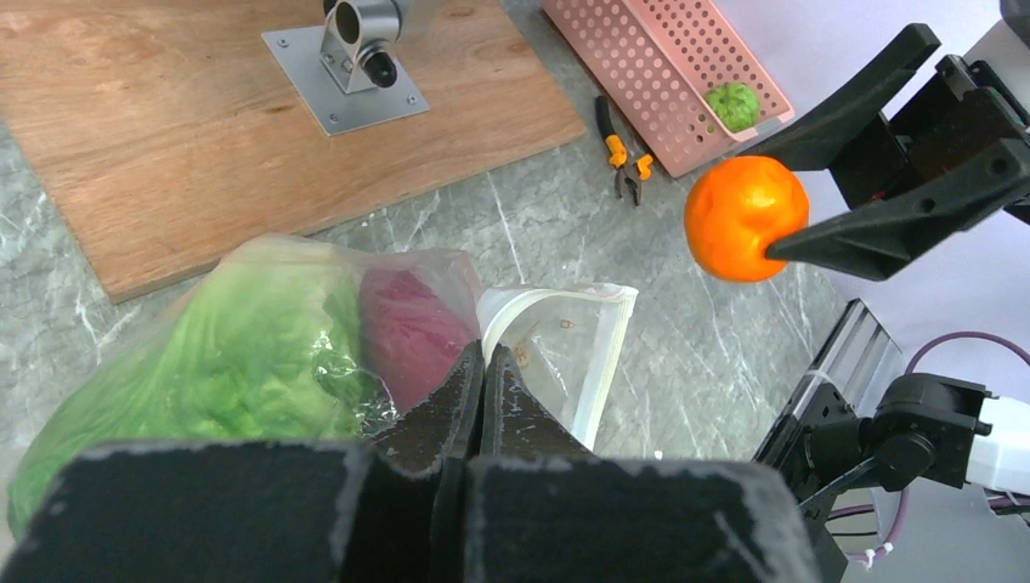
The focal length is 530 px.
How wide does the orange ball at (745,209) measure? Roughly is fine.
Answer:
6 centimeters
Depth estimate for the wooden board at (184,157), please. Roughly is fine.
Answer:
34 centimeters
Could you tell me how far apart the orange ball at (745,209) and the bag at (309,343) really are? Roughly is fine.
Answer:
25 centimeters
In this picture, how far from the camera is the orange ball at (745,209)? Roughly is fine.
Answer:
31 centimeters
